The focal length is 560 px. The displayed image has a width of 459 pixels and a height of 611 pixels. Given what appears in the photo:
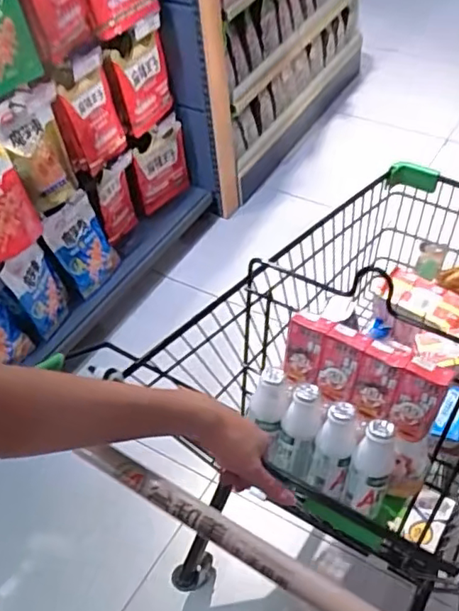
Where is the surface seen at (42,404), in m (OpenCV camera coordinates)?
(-0.153, 0.085, 0.453)

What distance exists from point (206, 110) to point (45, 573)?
1.476 meters

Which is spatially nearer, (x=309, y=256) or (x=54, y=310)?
(x=309, y=256)

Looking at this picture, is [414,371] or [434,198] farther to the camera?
[434,198]

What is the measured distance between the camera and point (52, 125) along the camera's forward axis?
1.618m

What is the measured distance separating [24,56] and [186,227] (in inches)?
30.22

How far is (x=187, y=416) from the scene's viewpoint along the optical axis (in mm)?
508

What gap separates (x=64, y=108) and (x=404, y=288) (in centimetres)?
104.2

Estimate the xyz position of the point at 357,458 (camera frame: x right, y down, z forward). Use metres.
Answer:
(0.149, 0.181, 0.622)

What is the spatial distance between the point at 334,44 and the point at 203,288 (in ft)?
4.341

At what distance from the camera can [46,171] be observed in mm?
1642

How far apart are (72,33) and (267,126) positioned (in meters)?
0.865

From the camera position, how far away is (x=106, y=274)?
1.855 m

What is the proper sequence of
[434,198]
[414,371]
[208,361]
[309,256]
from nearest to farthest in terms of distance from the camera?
[414,371] < [208,361] < [309,256] < [434,198]

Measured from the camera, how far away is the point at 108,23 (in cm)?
168.3

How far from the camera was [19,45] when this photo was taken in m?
1.455

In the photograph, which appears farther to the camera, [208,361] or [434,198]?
[434,198]

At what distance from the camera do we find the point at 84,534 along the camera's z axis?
1.424 m

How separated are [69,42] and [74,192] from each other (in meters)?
0.355

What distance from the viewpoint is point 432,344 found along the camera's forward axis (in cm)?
99.8

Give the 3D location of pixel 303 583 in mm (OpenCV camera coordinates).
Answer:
(61, 228, 416)

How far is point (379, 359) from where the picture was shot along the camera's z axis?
633mm

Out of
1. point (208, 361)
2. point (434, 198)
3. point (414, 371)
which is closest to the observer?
point (414, 371)
